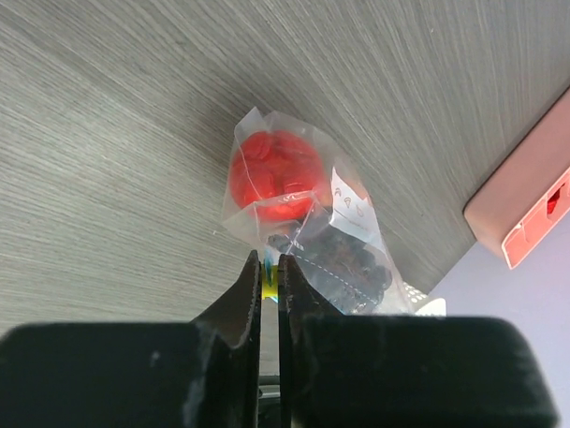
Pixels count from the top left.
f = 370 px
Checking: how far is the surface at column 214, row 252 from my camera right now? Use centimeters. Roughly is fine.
33

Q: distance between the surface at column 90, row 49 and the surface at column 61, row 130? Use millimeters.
48

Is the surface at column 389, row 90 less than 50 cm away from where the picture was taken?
yep

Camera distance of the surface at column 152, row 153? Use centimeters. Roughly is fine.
24

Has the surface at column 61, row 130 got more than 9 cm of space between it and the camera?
yep

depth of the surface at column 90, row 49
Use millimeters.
187

